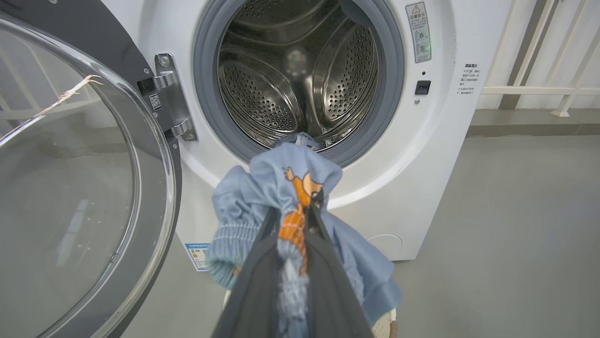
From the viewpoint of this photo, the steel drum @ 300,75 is 65.4 cm away.
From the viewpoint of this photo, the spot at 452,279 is 53.9 cm away.
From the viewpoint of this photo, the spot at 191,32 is 30.3 cm away.
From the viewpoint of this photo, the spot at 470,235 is 64.1 cm away.
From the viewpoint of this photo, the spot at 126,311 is 18.7 cm away.
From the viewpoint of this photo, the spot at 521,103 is 127.6 cm away.
